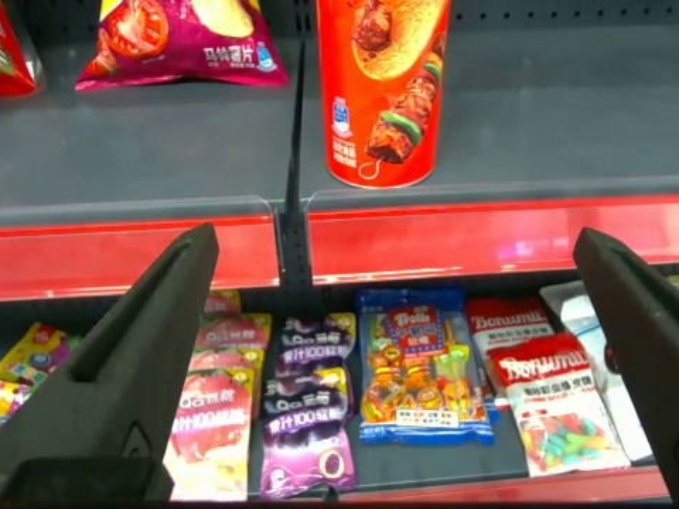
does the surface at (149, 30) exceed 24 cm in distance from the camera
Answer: yes
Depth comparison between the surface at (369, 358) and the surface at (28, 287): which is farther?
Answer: the surface at (369, 358)
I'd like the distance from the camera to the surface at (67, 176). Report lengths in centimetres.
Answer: 28.8 cm
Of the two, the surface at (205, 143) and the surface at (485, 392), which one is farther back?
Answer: the surface at (485, 392)
